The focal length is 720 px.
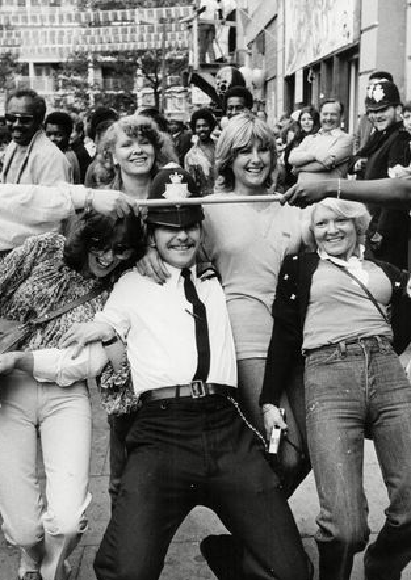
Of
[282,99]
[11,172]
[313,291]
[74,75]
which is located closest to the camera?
[313,291]

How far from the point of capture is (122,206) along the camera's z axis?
8.68 feet

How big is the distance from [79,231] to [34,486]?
39.6 inches

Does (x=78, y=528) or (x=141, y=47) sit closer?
(x=78, y=528)

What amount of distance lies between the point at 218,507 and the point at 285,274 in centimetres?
93

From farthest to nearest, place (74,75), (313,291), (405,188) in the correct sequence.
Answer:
(74,75) → (313,291) → (405,188)

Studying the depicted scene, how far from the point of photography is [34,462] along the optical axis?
9.45 ft

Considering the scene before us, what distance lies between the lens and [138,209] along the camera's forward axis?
2.83 meters

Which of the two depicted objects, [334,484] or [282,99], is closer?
[334,484]

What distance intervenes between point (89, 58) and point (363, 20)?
2824cm

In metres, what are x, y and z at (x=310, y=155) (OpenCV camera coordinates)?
(0.81, -1.04, 5.45)

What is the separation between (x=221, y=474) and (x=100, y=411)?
2.23 m

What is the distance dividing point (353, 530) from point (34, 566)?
135 centimetres

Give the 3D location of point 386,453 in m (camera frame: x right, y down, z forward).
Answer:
(0.68, 0.61, 2.74)

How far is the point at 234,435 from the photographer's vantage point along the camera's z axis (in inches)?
111

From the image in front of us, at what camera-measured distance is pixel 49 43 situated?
54.5ft

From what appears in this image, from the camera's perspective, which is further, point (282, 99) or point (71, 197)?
point (282, 99)

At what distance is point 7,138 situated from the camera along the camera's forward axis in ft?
40.9

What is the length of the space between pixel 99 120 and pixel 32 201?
15.3ft

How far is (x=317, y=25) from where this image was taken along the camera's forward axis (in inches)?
463

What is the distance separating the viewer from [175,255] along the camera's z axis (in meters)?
2.83

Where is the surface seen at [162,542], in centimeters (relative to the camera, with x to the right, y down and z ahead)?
(-15, 90, 263)

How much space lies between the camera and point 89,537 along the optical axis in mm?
3402
